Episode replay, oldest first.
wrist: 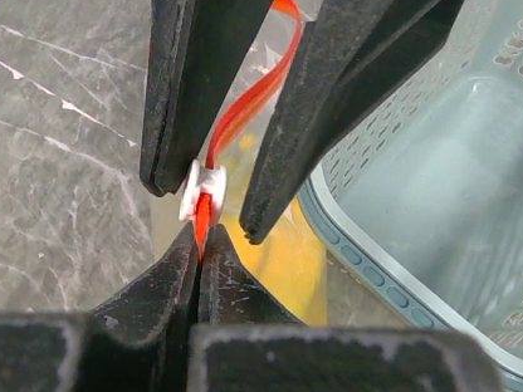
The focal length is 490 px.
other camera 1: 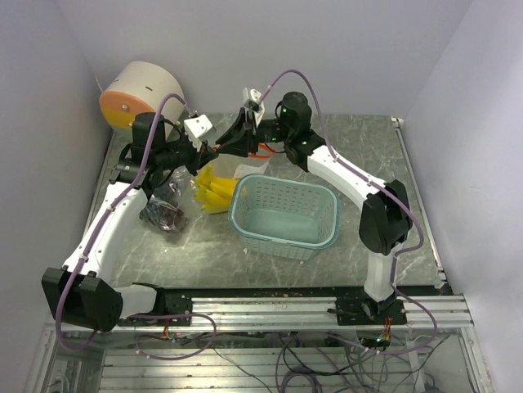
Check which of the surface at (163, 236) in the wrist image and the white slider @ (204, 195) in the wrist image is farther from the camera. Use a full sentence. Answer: From the camera's viewpoint, the farther of the surface at (163, 236) in the wrist image and the white slider @ (204, 195) in the wrist image is the surface at (163, 236) in the wrist image.
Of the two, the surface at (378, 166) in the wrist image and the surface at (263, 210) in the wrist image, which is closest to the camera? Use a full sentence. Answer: Out of the surface at (378, 166) in the wrist image and the surface at (263, 210) in the wrist image, closest to the camera is the surface at (263, 210) in the wrist image.
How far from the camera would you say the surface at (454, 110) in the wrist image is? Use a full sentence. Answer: From the look of it, the surface at (454, 110) in the wrist image is 18.2 inches from the camera.
